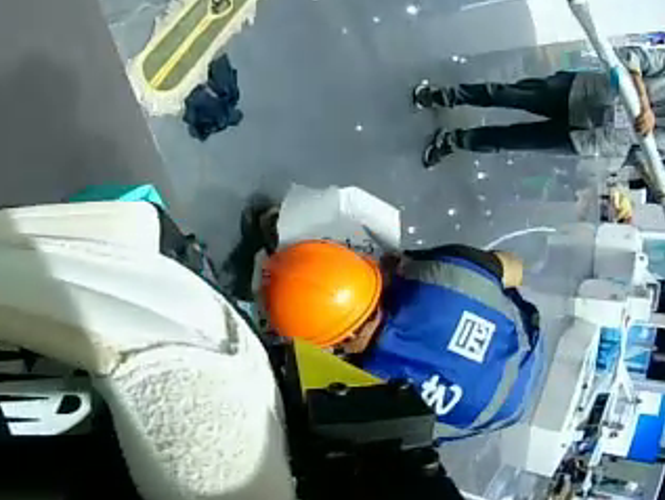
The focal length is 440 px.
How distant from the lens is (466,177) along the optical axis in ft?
8.81

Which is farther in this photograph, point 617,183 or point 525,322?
point 617,183

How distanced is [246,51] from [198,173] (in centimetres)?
46.4

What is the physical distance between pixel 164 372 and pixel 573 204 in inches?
232.11

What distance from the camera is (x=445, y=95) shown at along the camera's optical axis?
7.050ft

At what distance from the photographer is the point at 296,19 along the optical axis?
1540 millimetres

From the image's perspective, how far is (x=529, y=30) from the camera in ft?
12.14

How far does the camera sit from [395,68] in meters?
2.04

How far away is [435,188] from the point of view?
2390 millimetres

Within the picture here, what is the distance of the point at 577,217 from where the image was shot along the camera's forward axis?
5223 mm

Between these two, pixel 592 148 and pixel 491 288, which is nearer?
pixel 491 288

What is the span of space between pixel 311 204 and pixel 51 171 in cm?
87.1

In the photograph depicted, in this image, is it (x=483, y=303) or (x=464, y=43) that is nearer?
(x=483, y=303)

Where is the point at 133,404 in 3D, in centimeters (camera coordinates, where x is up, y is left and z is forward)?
(-2.5, 2.9, 6.1)

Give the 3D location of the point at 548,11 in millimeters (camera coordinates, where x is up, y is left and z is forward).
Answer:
(2315, -2364, 3757)

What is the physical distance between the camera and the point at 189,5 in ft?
3.92

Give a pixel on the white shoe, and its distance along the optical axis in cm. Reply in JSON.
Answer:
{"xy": [152, 326], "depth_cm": 6.7}

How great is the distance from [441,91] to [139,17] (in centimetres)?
156.9
